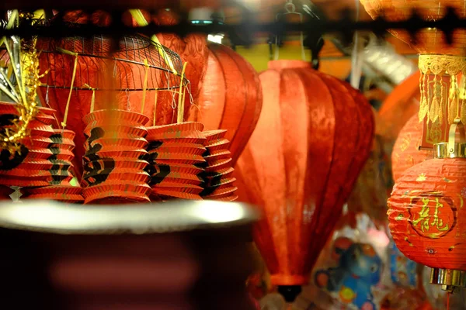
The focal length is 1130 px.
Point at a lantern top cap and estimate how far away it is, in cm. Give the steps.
Location: (288, 64)
Edge pixels: (267, 65), (310, 64)
Apparent size = sqrt((310 - 267)^2 + (65 - 64)^2) = 43 px
Physical size: about 8.3 cm
Depth = focal length * physical size / apparent size = 1130 * 8.3 / 43 = 218.1 cm
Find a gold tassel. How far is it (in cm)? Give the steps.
Location: (423, 100)
Edge pixels: (422, 74), (422, 120)
Apparent size = 120 - 74 = 46 px
Physical size: about 7.1 cm
Depth = focal length * physical size / apparent size = 1130 * 7.1 / 46 = 174.4 cm
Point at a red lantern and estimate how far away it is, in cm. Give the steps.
Location: (301, 165)
Edge pixels: (285, 295), (315, 72)
Apparent size = sqrt((315 - 285)^2 + (295 - 72)^2) = 225 px
Physical size: about 42.4 cm
Depth = focal length * physical size / apparent size = 1130 * 42.4 / 225 = 212.9 cm
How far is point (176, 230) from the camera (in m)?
0.924
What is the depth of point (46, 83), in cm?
154.0
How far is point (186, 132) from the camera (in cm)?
145.5
